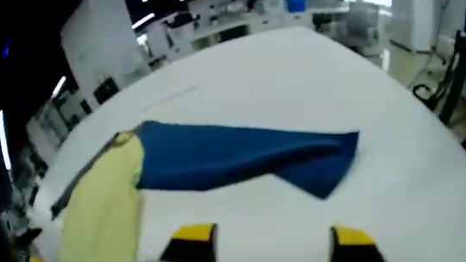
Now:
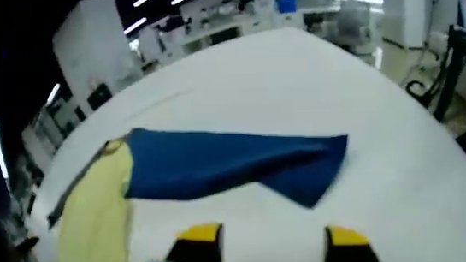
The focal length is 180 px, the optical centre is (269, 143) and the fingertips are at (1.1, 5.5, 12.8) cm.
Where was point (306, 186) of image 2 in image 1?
[319, 179]
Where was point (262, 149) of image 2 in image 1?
[275, 143]
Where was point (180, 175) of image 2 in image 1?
[193, 167]
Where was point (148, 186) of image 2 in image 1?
[160, 177]
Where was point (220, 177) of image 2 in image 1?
[233, 169]
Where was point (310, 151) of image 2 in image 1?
[323, 147]
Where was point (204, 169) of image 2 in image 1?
[217, 162]
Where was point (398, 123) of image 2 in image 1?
[405, 124]
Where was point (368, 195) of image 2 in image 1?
[377, 190]
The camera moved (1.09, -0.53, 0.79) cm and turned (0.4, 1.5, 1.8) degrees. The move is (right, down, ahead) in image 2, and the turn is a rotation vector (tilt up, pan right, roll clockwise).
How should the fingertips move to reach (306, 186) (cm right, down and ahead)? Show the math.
Match in image 1: (319, 179)
Lens distortion: small
Without the rotation = (319, 179) rotated by (-0.4, -1.5, -1.8) degrees = (315, 179)
Shift in x = 315 - 306 = 9 px, too small to triangulate
Depth ≈ 16.9 cm
Right of the camera ≈ 3.6 cm
Down from the camera ≈ 4.2 cm
From the fingertips = (right, down, depth) - fingertips = (3.6, 4.2, 16.9) - (1.1, 5.5, 12.8) = (2.5, -1.3, 4.1) cm
Between the fingers? no
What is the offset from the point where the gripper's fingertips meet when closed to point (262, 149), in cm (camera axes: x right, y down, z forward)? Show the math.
Match in image 1: (275, 143)
Lens distortion: small
Without the rotation = (275, 143) rotated by (-0.4, -1.5, -1.8) degrees = (270, 144)
Shift in x = 270 - 262 = 8 px, too small to triangulate
Depth ≈ 21.0 cm
Right of the camera = (x - centre x) · depth / focal length = (262 - 269) · 21.0 / 180 = -0.8 cm
Down from the camera = (y - centre y) · depth / focal length = (149 - 143) · 21.0 / 180 = 0.7 cm
From the fingertips = (right, down, depth) - fingertips = (-0.8, 0.7, 21.0) - (1.1, 5.5, 12.8) = (-1.9, -4.8, 8.2) cm
Between the fingers? no
